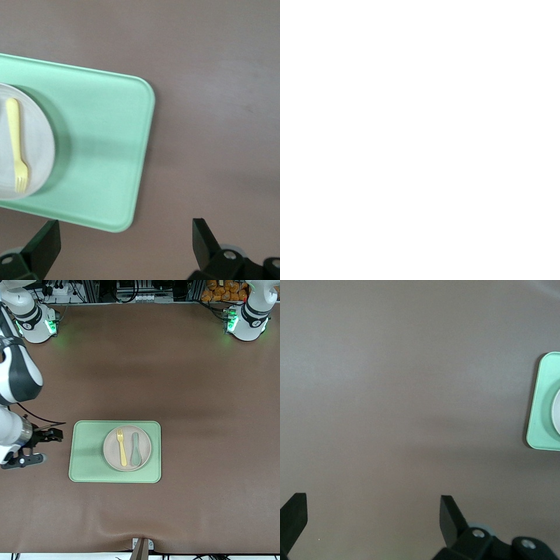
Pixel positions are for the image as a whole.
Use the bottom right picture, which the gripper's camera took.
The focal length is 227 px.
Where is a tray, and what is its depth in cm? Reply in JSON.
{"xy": [541, 405], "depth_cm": 61.6}
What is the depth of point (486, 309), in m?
0.588
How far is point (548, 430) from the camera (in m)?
0.625
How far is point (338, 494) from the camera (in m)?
0.647
